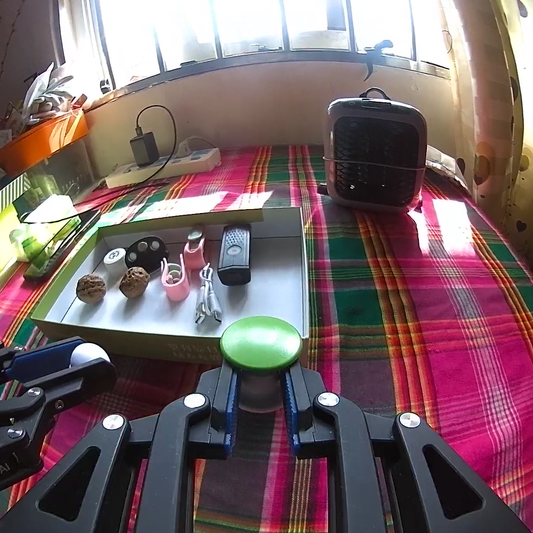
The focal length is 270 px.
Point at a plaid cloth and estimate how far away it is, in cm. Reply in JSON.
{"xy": [429, 318], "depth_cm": 17.9}
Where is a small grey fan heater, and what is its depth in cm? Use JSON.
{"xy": [376, 141], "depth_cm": 23.2}
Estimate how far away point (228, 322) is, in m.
0.203
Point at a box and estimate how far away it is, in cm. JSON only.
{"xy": [146, 314], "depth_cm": 21.8}
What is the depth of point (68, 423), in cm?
14.6
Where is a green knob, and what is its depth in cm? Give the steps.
Location: (260, 343)
Opposite edges: (220, 346), (301, 342)
Size in pixels = √((301 − 220)² + (346 − 342)²) = 81 px
True size ≈ 3.3 cm
Depth = focal length × true size ÷ size in pixels = 270 × 3.3 ÷ 81 = 11.0 cm
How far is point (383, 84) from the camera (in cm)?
39.5
